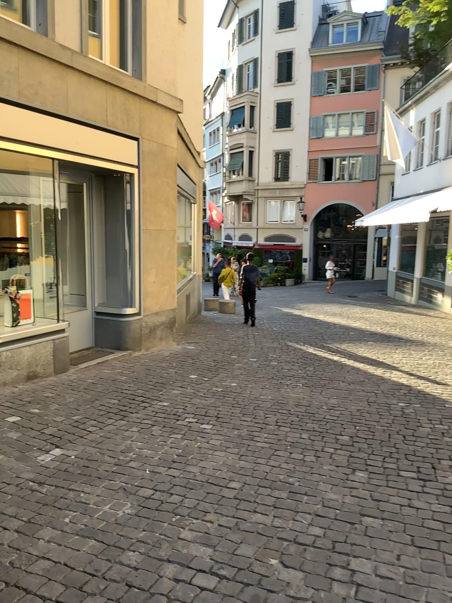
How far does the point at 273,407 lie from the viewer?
4590 mm

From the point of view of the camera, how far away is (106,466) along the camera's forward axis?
10.6 feet

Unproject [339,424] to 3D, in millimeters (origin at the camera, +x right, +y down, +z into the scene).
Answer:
(950, 1076, 4164)

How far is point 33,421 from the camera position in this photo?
4004 millimetres

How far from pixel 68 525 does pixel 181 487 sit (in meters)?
0.69

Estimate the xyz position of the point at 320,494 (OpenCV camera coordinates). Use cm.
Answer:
(55, 116, 290)

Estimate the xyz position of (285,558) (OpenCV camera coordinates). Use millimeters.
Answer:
(273, 1200, 2277)

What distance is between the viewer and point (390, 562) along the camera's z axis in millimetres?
2248

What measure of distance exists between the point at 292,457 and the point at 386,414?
1367 millimetres

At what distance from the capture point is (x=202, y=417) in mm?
4270

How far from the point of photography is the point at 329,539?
243 centimetres

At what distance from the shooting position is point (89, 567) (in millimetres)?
2186

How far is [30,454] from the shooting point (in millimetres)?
3393

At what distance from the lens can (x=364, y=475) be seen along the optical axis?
317 centimetres
